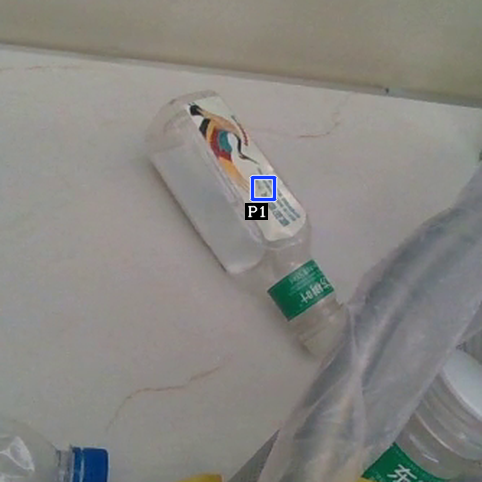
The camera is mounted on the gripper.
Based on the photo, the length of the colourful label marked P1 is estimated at 11.6 cm.
